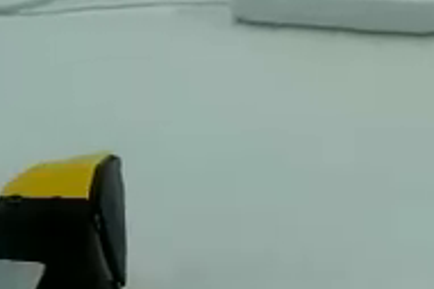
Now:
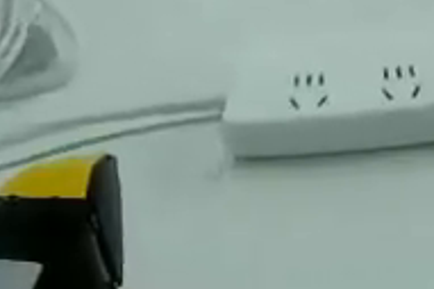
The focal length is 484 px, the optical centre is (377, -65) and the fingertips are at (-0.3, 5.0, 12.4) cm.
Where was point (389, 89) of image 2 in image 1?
out of view
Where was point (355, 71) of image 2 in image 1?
out of view
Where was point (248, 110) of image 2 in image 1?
out of view
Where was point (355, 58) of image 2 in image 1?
out of view
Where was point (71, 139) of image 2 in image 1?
[124, 0]
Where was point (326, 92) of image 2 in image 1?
out of view
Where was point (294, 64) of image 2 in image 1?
out of view
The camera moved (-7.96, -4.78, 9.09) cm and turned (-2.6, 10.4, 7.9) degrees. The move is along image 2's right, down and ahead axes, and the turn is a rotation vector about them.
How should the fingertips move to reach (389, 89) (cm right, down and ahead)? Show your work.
In image 1: out of view, so can't triangulate
Estimated depth ~ 22.3 cm
Right of the camera ~ 0.6 cm
Down from the camera ~ 7.3 cm
From the fingertips = (right, down, depth) - fingertips = (0.6, 7.3, 22.3) - (-0.3, 5.0, 12.4) = (0.9, 2.3, 9.9) cm
If I closed now, would that point be between the fingertips? no
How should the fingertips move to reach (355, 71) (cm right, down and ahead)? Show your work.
In image 1: out of view, so can't triangulate
Estimated depth ~ 23.7 cm
Right of the camera = (x - centre x) * depth / focal length = (355 - 377) * 23.7 / 484 = -1.1 cm
Down from the camera = (y - centre y) * depth / focal length = (71 - (-65)) * 23.7 / 484 = 6.7 cm
From the fingertips = (right, down, depth) - fingertips = (-1.1, 6.7, 23.7) - (-0.3, 5.0, 12.4) = (-0.8, 1.7, 11.3) cm
If I closed now, would that point be between the fingertips? no
